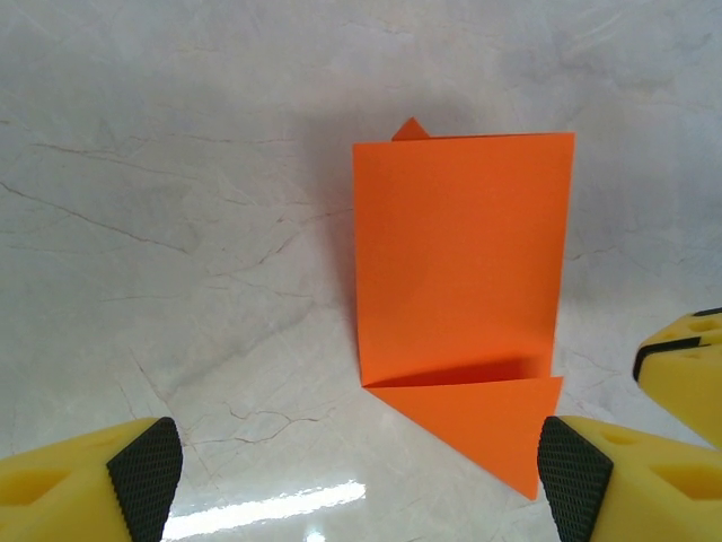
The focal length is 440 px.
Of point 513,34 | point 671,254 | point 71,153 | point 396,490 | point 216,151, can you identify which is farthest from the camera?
point 671,254

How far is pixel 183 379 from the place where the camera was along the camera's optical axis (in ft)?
0.51

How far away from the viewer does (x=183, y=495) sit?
0.15 meters

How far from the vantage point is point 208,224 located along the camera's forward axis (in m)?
0.16

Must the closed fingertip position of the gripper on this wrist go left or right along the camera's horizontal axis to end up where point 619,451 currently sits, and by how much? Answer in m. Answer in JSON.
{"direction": "right", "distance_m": 0.043}

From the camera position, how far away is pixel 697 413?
14.8cm

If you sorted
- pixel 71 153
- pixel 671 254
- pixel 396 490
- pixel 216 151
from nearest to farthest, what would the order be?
pixel 71 153 < pixel 216 151 < pixel 396 490 < pixel 671 254

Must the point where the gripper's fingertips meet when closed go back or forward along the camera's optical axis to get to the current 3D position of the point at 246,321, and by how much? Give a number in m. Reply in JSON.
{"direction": "forward", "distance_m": 0.075}

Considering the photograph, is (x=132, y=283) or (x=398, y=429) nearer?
(x=132, y=283)

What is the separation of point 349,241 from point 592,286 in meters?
0.18

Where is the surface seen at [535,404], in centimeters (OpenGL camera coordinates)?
(8.5, -6.2, -20.7)

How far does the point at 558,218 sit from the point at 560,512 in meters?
0.13

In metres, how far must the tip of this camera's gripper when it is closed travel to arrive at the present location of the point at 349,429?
0.10

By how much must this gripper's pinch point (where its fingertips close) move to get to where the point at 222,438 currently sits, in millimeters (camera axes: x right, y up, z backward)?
(-49, -25, -68)

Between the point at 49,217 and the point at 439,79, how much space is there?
0.18 metres

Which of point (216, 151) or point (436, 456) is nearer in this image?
point (216, 151)

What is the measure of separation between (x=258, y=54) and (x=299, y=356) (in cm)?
12.2

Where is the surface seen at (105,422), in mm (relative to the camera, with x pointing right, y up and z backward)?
(-81, -49, -142)

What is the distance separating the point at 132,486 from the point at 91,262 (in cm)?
9.1

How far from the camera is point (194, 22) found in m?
0.16

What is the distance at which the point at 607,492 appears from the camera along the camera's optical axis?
0.230 ft

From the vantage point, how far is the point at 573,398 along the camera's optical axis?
26.9cm

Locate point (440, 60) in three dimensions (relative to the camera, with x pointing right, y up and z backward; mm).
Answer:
(44, 109, -226)

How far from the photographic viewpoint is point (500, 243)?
7.36 inches

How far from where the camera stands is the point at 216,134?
6.51 inches

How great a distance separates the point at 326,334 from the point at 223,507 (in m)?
0.07

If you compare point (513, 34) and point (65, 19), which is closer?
point (65, 19)
